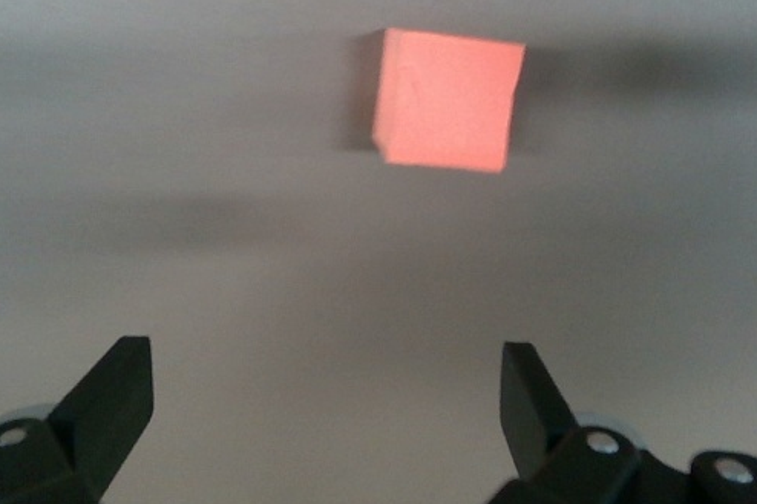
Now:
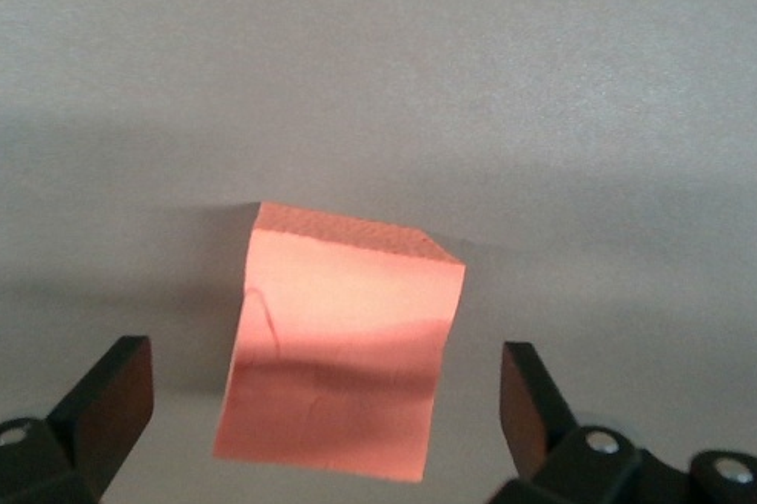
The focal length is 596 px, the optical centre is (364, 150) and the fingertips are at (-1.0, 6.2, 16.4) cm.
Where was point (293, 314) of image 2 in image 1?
[427, 85]
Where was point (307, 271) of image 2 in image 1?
[434, 57]
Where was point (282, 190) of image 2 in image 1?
[399, 19]
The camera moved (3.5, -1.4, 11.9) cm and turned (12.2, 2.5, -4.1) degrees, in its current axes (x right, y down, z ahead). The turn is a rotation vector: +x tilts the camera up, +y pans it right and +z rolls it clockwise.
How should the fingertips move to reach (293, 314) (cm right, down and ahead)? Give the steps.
Same point in image 1: (427, 85)
Lens distortion: small
Without the rotation = (427, 85) rotated by (-12.2, -2.5, 4.1) degrees = (401, 216)
Disparity in x = 401 - 293 = 108 px
Pixels from centre = 401 - 364 = 37 px
Depth = (focal length × move right - pixels from centre × move ahead) / disparity = (596 × 3.5 - 37 × 11.9) / 108 = (2086 - 440.3) / 108 = 1645.7 / 108 = 15.2 cm
Right of the camera = (x - centre x) × depth / focal length = (293 - 364) × 15.2 / 596 = -1.8 cm
Down from the camera = (y - centre y) × depth / focal length = (314 - 150) × 15.2 / 596 = 4.2 cm
Offset = (right, down, depth) - fingertips = (-1.8, 4.2, 15.2) - (-1.0, 6.2, 16.4) = (-0.8, -2.0, -1.2) cm
Between the fingers? no
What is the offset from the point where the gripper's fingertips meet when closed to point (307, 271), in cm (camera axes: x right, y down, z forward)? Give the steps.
Same point in image 1: (434, 57)
Lens distortion: small
Without the rotation = (434, 57) rotated by (-12.2, -2.5, 4.1) degrees = (409, 189)
Disparity in x = 409 - 307 = 102 px
Pixels from centre = 409 - 364 = 45 px
Depth = (focal length × move right - pixels from centre × move ahead) / disparity = (596 × 3.5 - 45 × 11.9) / 102 = (2086 - 535.5) / 102 = 1550.5 / 102 = 15.2 cm
Right of the camera = (x - centre x) × depth / focal length = (307 - 364) × 15.2 / 596 = -1.5 cm
Down from the camera = (y - centre y) × depth / focal length = (271 - 150) × 15.2 / 596 = 3.1 cm
Offset = (right, down, depth) - fingertips = (-1.5, 3.1, 15.2) - (-1.0, 6.2, 16.4) = (-0.5, -3.1, -1.2) cm
Between the fingers? no
